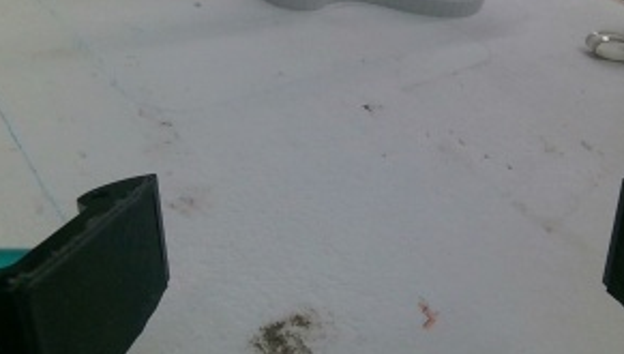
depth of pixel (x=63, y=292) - 6.3 cm
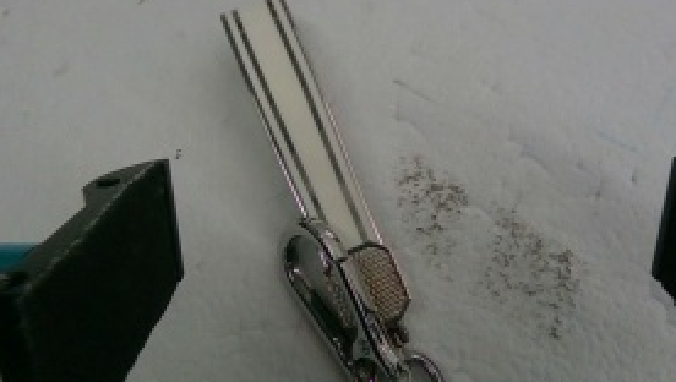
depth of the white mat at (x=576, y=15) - 14.6 cm
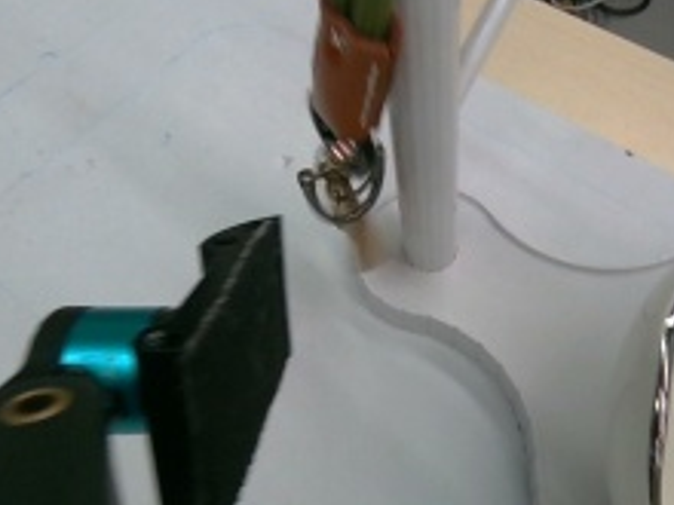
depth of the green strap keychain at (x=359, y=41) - 13.6 cm
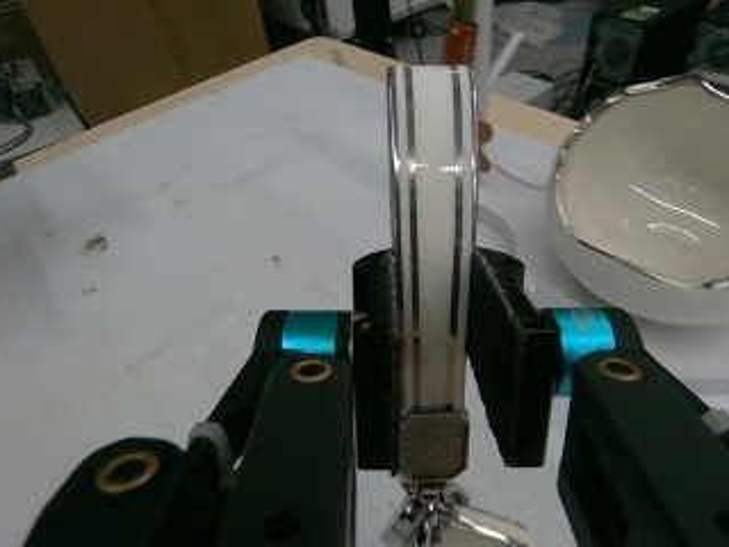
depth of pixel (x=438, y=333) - 8.9 cm
